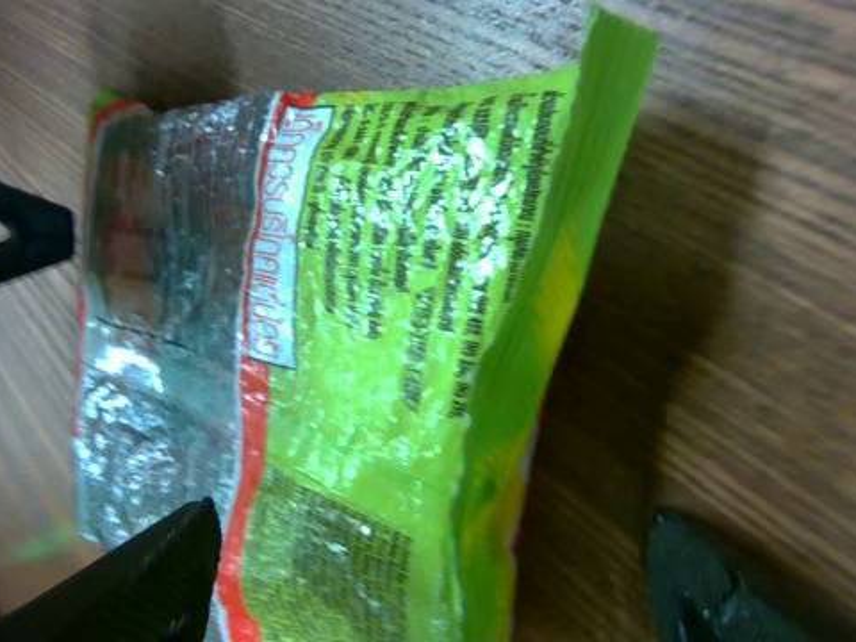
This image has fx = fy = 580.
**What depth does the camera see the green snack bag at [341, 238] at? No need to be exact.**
Estimated at 4 inches.

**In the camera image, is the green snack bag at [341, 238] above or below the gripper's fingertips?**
In the camera image, the green snack bag at [341, 238] is above the gripper's fingertips.

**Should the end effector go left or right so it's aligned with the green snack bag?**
That's left.

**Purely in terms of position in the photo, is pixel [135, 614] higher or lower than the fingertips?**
Pixel [135, 614] is lower in the photo.

